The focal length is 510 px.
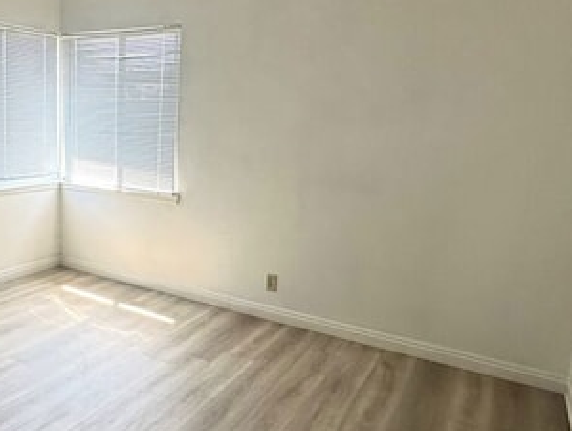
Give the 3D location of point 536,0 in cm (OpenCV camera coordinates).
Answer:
(116, -106, 290)

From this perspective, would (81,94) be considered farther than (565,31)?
Yes

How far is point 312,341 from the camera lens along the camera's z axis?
3.41m

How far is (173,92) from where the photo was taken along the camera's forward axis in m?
3.69

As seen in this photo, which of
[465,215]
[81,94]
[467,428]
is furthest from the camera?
[81,94]

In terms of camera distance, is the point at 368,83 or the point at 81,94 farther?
the point at 81,94

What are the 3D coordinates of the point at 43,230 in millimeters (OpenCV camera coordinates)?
(-2120, 136, 4109)

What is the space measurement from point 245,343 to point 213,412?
0.82 m

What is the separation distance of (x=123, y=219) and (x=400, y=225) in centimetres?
211

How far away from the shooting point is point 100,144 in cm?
404

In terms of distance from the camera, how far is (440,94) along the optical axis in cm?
312

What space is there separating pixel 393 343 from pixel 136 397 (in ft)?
5.42

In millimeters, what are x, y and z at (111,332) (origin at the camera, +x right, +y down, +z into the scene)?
(-1131, 755, 3148)

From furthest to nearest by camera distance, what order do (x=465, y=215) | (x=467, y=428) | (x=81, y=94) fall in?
(x=81, y=94)
(x=465, y=215)
(x=467, y=428)

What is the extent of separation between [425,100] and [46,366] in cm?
258

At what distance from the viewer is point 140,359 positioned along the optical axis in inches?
112

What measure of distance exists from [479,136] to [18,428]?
274 cm

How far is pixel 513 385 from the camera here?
3161 mm

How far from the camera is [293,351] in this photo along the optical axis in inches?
128

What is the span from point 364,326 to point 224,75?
6.17 ft

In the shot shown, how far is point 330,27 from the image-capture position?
3257 millimetres

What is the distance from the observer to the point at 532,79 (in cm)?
296

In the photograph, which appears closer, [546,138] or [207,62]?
[546,138]
